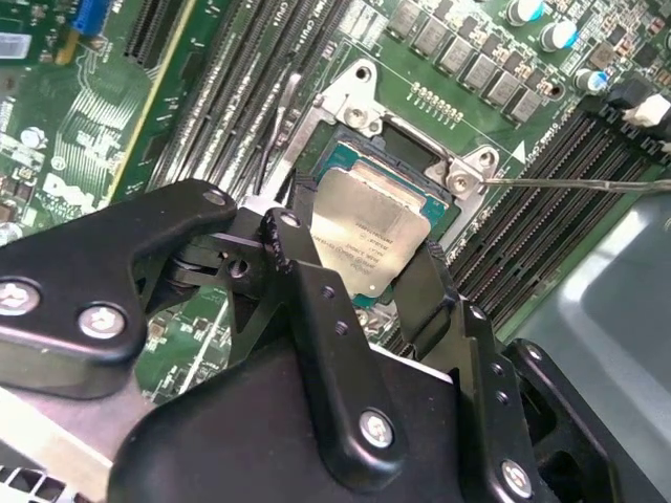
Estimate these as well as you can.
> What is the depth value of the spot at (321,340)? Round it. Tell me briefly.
About 0.07 m from the camera.
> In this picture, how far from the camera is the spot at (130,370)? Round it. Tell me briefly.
Approximately 0.06 m.
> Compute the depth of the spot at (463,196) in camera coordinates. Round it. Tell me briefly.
Somewhere near 0.16 m.
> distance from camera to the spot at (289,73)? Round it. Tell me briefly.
About 0.15 m.
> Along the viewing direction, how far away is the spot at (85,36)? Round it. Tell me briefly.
Approximately 0.14 m.
